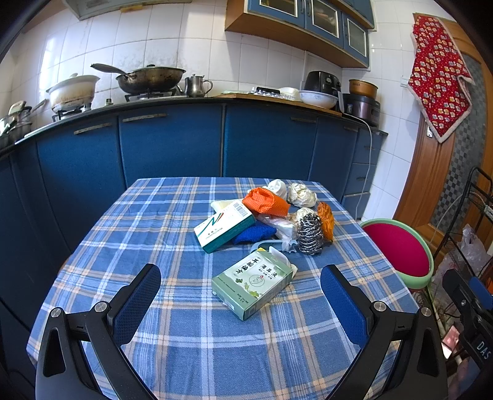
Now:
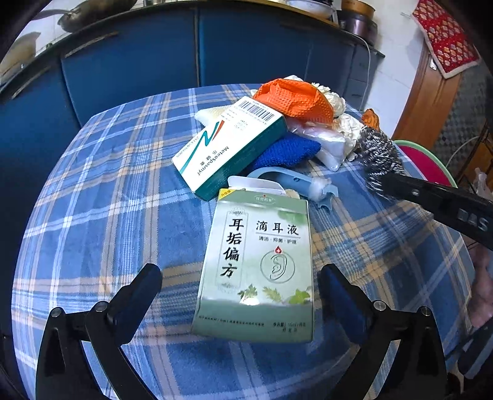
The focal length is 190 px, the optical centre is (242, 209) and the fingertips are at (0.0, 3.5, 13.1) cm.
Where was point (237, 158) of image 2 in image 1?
[226, 234]
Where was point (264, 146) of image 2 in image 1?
[242, 229]
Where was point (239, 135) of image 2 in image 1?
[229, 222]
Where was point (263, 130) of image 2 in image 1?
[240, 221]
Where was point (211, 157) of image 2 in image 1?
[213, 231]
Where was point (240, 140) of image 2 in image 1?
[229, 225]
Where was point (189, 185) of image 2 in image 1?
[201, 244]
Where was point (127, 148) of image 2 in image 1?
[167, 215]
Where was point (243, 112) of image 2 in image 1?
[234, 210]
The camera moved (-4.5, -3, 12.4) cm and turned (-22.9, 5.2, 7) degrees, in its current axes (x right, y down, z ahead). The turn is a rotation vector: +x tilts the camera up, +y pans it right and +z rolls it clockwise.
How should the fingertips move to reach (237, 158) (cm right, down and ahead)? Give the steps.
Same point in image 1: (226, 234)
Lens distortion: small
With the camera's turn undone = (226, 234) rotated by (22.9, -5.2, -7) degrees = (206, 160)
Parallax in x = 206 - 237 = -31 px
Pixels from centre = 206 - 242 = -36 px
Depth = (focal length * move right - pixels from centre * move ahead) / parallax = (190 * (-4.5) - (-36) * 12.4) / (-31) = (-855 - (-446.4)) / (-31) = -408.6 / (-31) = 13.2 cm
Right of the camera ~ -0.3 cm
Down from the camera ~ -3.7 cm
From the fingertips = (right, down, depth) - fingertips = (-0.3, -3.7, 13.2) - (0.0, 3.5, 13.1) = (-0.3, -7.2, 0.1) cm
Between the fingers? no
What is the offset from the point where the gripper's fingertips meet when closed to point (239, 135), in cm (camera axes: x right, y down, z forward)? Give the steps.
Same point in image 1: (229, 222)
Lens distortion: small
With the camera's turn undone = (229, 222) rotated by (22.9, -5.2, -7) degrees = (207, 146)
Parallax in x = 207 - 239 = -32 px
Pixels from centre = 207 - 242 = -35 px
Depth = (focal length * move right - pixels from centre * move ahead) / parallax = (190 * (-4.5) - (-35) * 12.4) / (-32) = (-855 - (-434)) / (-32) = -421 / (-32) = 13.2 cm
Right of the camera ~ -0.2 cm
Down from the camera ~ -5.5 cm
From the fingertips = (right, down, depth) - fingertips = (-0.2, -5.5, 13.2) - (0.0, 3.5, 13.1) = (-0.2, -9.0, 0.1) cm
Between the fingers? no
